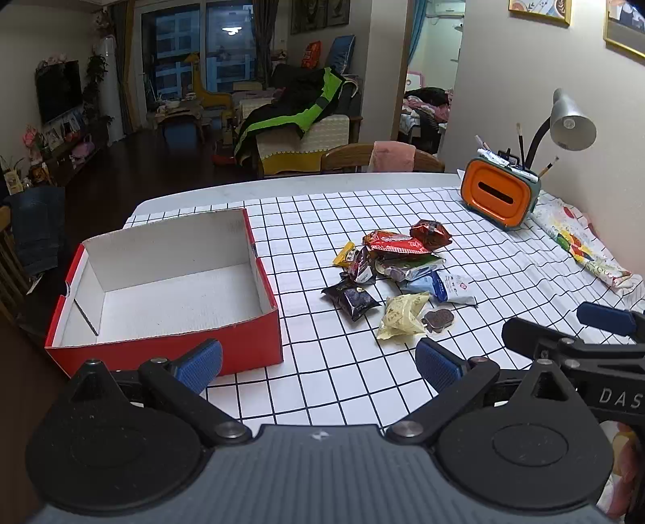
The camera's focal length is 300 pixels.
Is the snacks at (397,274) or the worktop at (403,210) the nearer one?
A. the snacks B. the worktop

A

Which object, the open red box at (169,350) or the orange holder at (498,196), has more distance to the camera?
A. the open red box B. the orange holder

B

Looking at this photo, is point (521,84) farther from the camera than point (281,150)?
A. Yes B. No

B

what is the distance from camera to point (130,144) minus the distance to point (485,201)
A. 261 cm B. 130 cm

A

How far back from the lens is point (335,102)?
A. 2039 cm B. 423 cm C. 929 cm D. 193 cm

D

